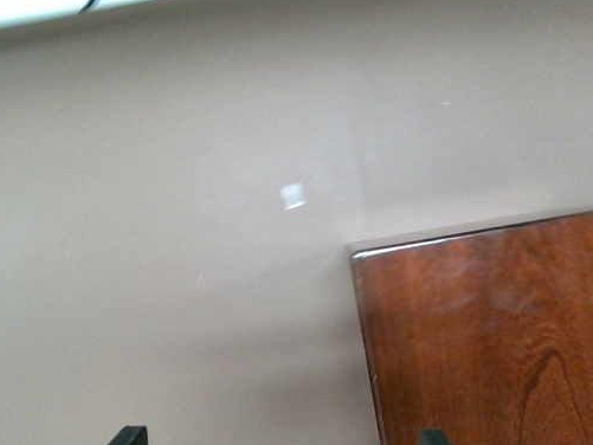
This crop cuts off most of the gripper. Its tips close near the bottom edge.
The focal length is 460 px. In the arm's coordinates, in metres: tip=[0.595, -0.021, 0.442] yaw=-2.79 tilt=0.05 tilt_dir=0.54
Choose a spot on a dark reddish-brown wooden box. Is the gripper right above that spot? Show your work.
Dark reddish-brown wooden box: at (522, 368)
Going straight down, the gripper lands at: (321, 279)
Offset right in the picture ≈ 0.180 m
Offset up in the picture ≈ -0.052 m
Picture right, in the arm's axes = (cos(yaw), sin(yaw)) = (cos(-2.79), sin(-2.79)) = (-0.939, -0.344)
Picture up, in the arm's axes = (-sin(yaw), cos(yaw)) = (0.344, -0.939)
Move = offset right · picture right + offset up · picture up = 0.180 · (-0.939, -0.344) + (-0.052) · (0.344, -0.939) = (-0.187, -0.013) m
Target = tip + move = (0.595, -0.021) + (-0.187, -0.013) = (0.408, -0.034) m
Distance to move = √((-0.187)² + (-0.013)²) = 0.187 m
Lined up (within 0.02 m)? 0.187 ≥ 0.02, so no
